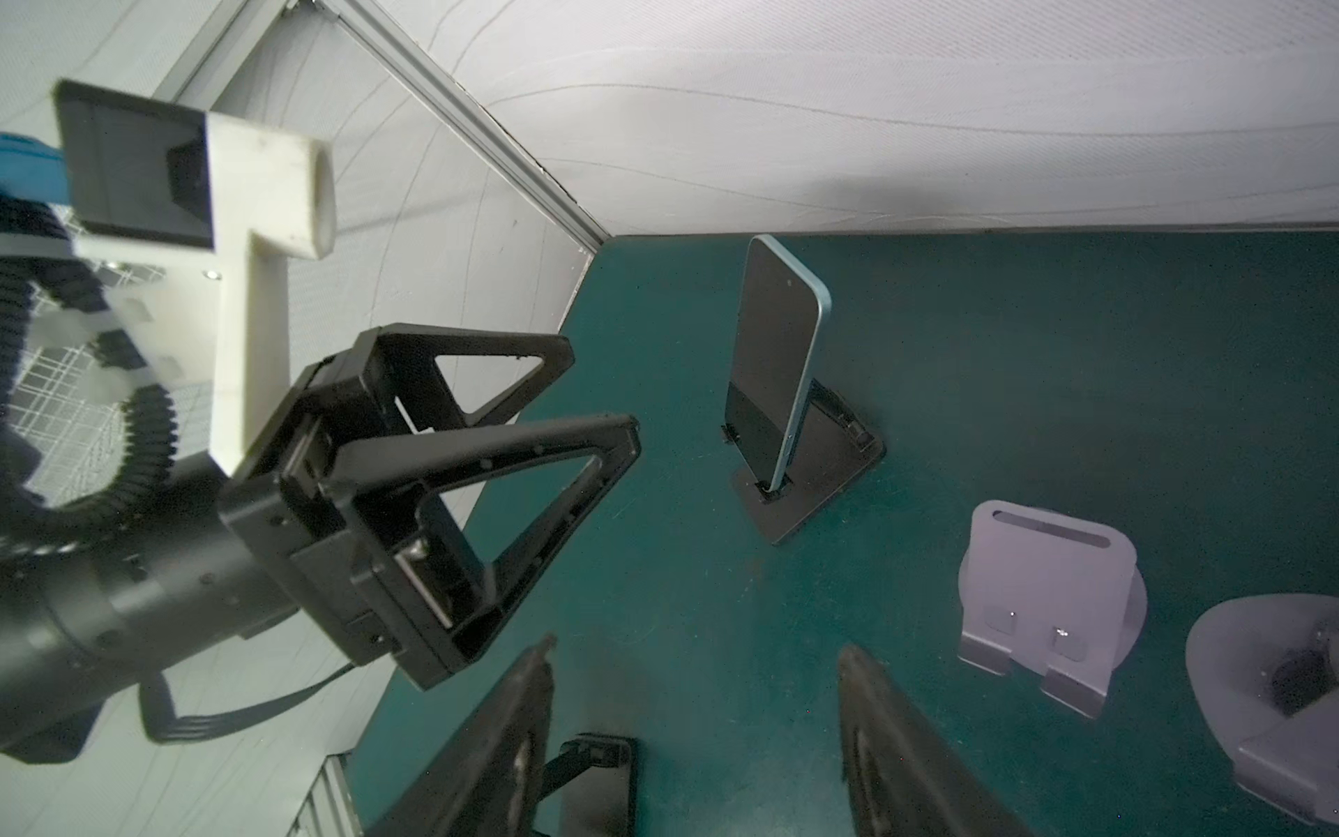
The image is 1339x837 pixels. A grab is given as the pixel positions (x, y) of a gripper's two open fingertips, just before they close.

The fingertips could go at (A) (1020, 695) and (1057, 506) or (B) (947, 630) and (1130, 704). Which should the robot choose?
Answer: B

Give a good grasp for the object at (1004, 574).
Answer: [[944, 555], [1160, 649]]

